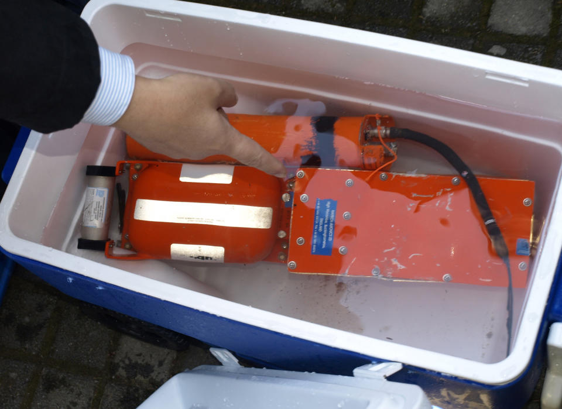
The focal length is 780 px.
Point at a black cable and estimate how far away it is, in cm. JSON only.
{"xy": [478, 199], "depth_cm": 87.7}
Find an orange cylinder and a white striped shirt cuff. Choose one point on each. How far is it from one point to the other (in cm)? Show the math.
Orange cylinder: pixel (199, 212), depth ≈ 88.8 cm
White striped shirt cuff: pixel (112, 89), depth ≈ 71.9 cm
Gap in the image plane ≈ 13.1 cm
Depth gap = 88.8 - 71.9 = 16.9 cm
Straight-line distance = √(gap in the image plane² + depth gap²) = √(13.1² + 16.9²) = 21.4 cm
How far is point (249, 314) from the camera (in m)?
0.785
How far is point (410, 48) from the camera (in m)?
0.829
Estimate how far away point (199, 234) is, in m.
0.891
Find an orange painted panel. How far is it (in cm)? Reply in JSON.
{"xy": [406, 226], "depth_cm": 89.0}
